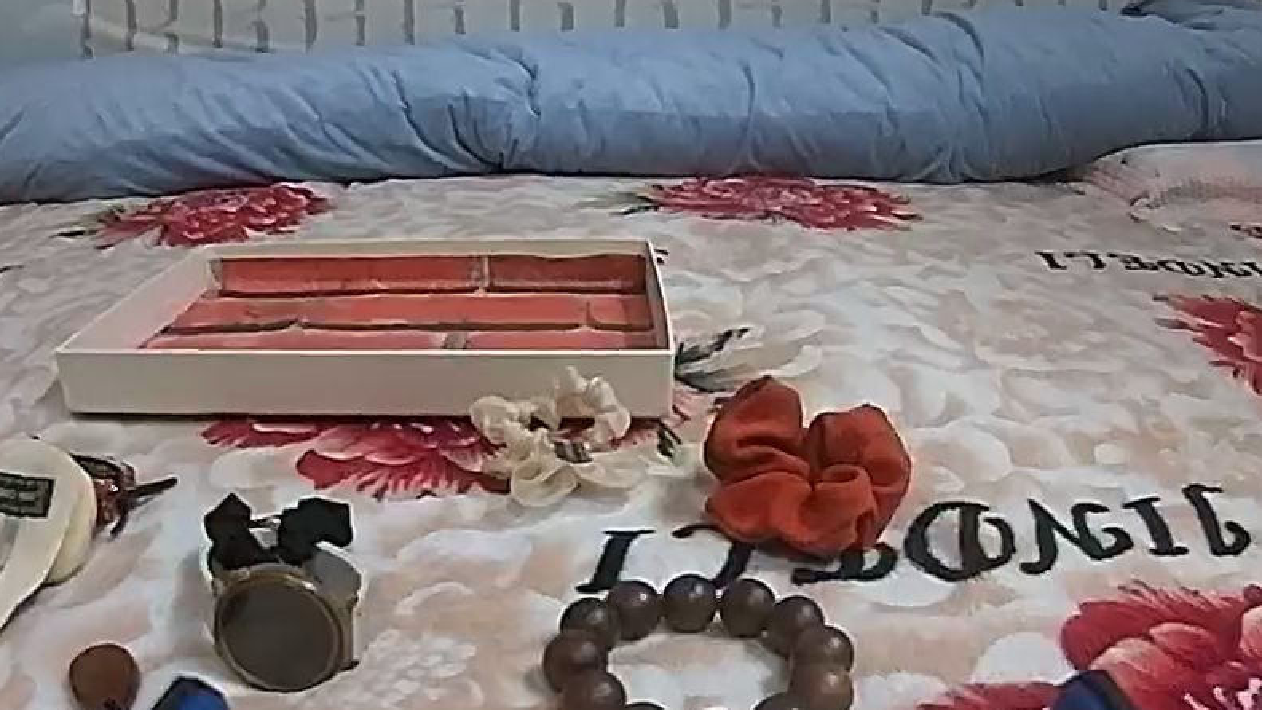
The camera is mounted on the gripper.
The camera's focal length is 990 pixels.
- If the gripper fingers can only open to 100 mm, is the orange scrunchie narrow enough to fit between them?
(a) Yes
(b) No
- a
- Moving the orange scrunchie so it sits at the shallow brick-lined tray at 343,303: farther from the camera, or closer to the camera?
(a) farther
(b) closer
- a
- Which horizontal direction does the orange scrunchie take toward the shallow brick-lined tray at 343,303 in this image, right or left?
(a) right
(b) left
- b
- Which way does the shallow brick-lined tray at 343,303 have to go in the picture to reach the orange scrunchie? Up or down?
(a) up
(b) down
- b
